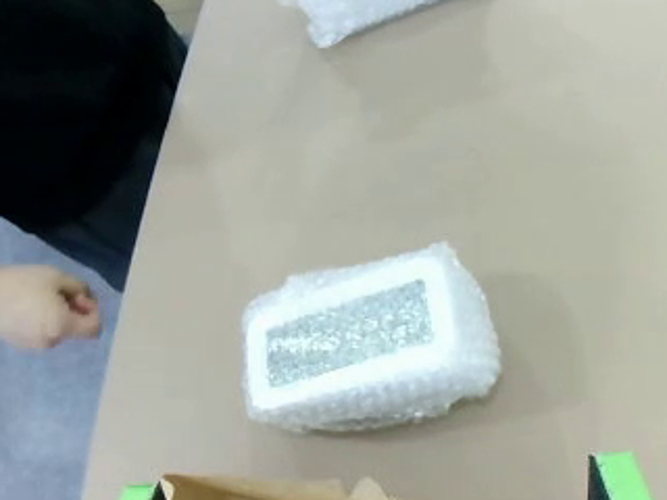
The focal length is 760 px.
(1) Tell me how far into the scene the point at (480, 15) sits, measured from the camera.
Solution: 584 millimetres.
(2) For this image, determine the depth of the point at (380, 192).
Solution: 546 millimetres.
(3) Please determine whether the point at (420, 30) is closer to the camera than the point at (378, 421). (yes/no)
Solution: No.
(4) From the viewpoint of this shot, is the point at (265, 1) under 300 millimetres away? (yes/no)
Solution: No.
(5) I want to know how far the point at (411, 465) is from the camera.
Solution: 460 millimetres.
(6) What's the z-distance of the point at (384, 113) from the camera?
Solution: 573 millimetres.
